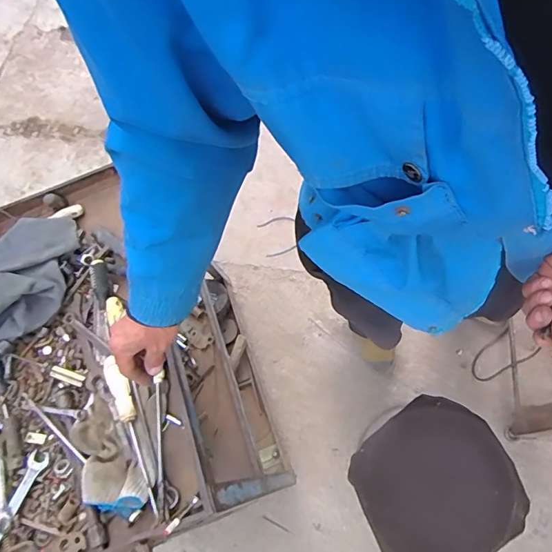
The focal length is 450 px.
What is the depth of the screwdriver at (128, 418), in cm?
66.4
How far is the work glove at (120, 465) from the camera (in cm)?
65.4
